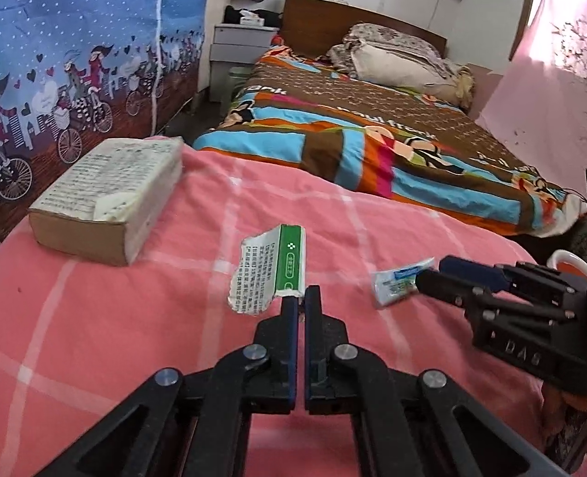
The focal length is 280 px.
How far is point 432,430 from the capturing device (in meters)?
0.050

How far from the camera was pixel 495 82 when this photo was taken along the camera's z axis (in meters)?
1.337

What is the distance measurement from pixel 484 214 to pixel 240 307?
0.648 meters

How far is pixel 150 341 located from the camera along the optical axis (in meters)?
0.125

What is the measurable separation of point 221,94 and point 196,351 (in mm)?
2039

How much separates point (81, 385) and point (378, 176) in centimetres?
53.1

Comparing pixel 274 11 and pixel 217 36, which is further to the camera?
pixel 274 11

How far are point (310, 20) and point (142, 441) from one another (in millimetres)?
2425

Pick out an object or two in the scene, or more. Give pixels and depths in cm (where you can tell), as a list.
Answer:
- blue cartoon-print curtain (51, 47)
- thick worn book (111, 199): 15.1 cm
- sachet (397, 284): 18.0 cm
- striped quilt (374, 144): 52.3 cm
- pink checked cloth (120, 325): 12.7 cm

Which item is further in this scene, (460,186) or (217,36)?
(217,36)

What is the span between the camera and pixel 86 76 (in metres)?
0.489

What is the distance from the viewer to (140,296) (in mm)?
143

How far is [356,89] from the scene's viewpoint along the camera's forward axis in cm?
128.4

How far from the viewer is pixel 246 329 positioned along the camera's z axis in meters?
0.144

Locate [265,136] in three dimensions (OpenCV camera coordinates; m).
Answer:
(-0.051, -0.183, 0.484)

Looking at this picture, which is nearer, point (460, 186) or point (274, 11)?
point (460, 186)

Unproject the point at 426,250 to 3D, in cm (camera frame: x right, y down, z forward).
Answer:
(11.4, 1.1, 22.5)

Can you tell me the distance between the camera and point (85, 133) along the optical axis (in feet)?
1.849
